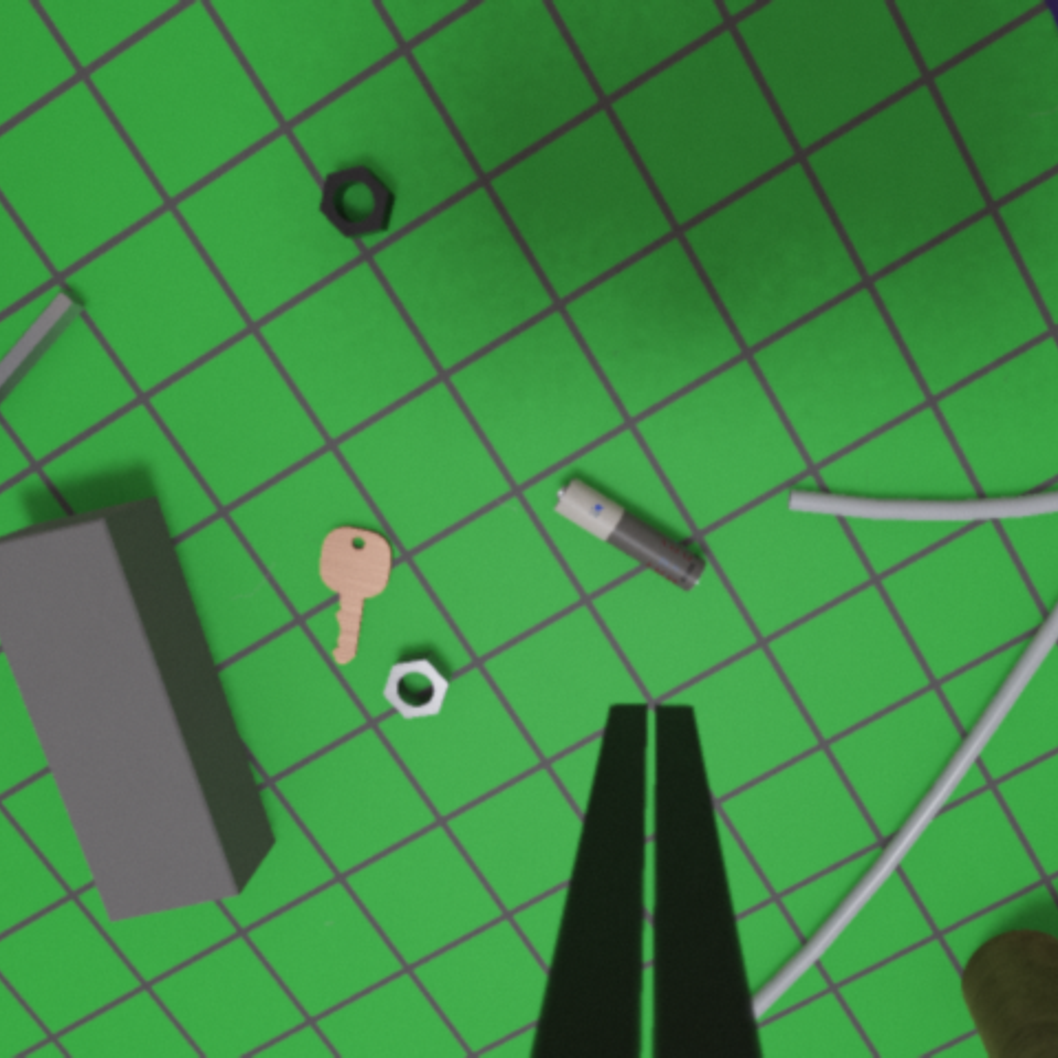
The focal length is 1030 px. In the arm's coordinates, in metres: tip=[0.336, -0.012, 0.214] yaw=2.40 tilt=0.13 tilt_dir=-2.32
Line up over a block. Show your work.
Block: pixel (126, 706)
Spot straight below the gripper: (653, 536)
Error right in the picture ≈ -0.138 m
Error up in the picture ≈ -0.043 m
Picture right, in the arm's axes = (cos(yaw), sin(yaw)) = (cos(2.40), sin(2.40)) = (-0.737, 0.675)
Picture up, in the arm's axes = (-sin(yaw), cos(yaw)) = (-0.675, -0.737)
Move = error right × picture right + error up × picture up = -0.138 × (-0.737, 0.675) + (-0.043) × (-0.675, -0.737) = (0.131, -0.061) m
Target = tip + move = (0.336, -0.012) + (0.131, -0.061) = (0.467, -0.073) m
Length of the move = √(0.131² + (-0.061)²) = 0.145 m
Lined up to begin with (within 0.02 m)? 0.145 ≥ 0.02, so no
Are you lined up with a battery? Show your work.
Battery: pixel (629, 534)
Spot straight below the gripper: (653, 536)
Error right in the picture ≈ -0.007 m
Error up in the picture ≈ 0.000 m
Picture right, in the arm's axes = (cos(yaw), sin(yaw)) = (cos(2.40), sin(2.40)) = (-0.737, 0.675)
Picture up, in the arm's axes = (-sin(yaw), cos(yaw)) = (-0.675, -0.737)
Move = error right × picture right + error up × picture up = -0.007 × (-0.737, 0.675) + 0.000 × (-0.675, -0.737) = (0.005, -0.005) m
Target = tip + move = (0.336, -0.012) + (0.005, -0.005) = (0.341, -0.017) m
Length of the move = √(0.005² + (-0.005)²) = 0.007 m
Lined up (within 0.02 m)? 0.007 < 0.02, so yes
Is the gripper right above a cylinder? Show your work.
Cylinder: pixel (1037, 1001)
Spot straight below the gripper: (653, 536)
Error right in the picture ≈ 0.108 m
Error up in the picture ≈ -0.127 m
Picture right, in the arm's axes = (cos(yaw), sin(yaw)) = (cos(2.40), sin(2.40)) = (-0.737, 0.675)
Picture up, in the arm's axes = (-sin(yaw), cos(yaw)) = (-0.675, -0.737)
Move = error right × picture right + error up × picture up = 0.108 × (-0.737, 0.675) + (-0.127) × (-0.675, -0.737) = (0.006, 0.166) m
Target = tip + move = (0.336, -0.012) + (0.006, 0.166) = (0.342, 0.154) m
Length of the move = √(0.006² + 0.166²) = 0.166 m
Lined up (within 0.02 m)? 0.166 ≥ 0.02, so no
